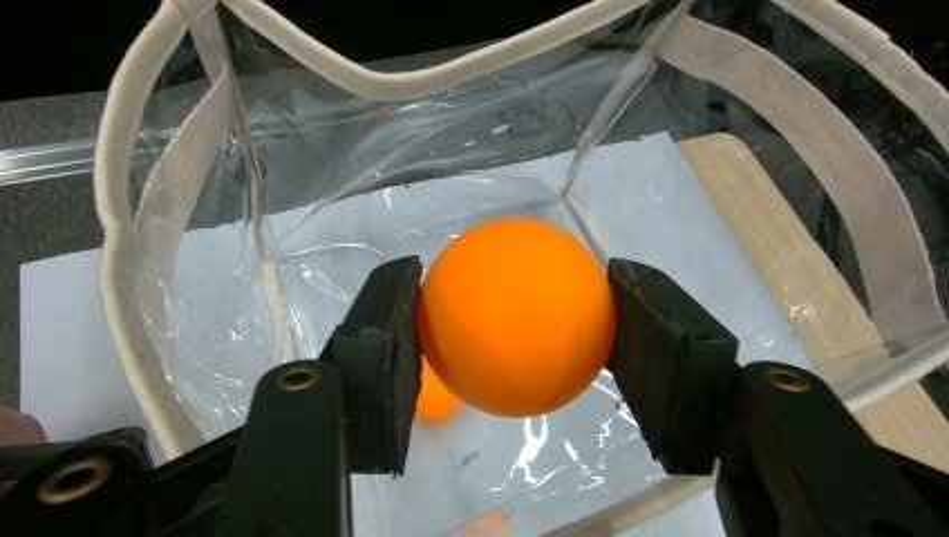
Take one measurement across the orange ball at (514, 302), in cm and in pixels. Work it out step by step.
Actual size ≈ 3.6 cm
Edges: (514, 218), (514, 417)
Size in the image = 417 − 218 = 199 px
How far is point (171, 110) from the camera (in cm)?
16.1
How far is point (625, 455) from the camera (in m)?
0.309
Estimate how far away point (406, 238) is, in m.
0.354
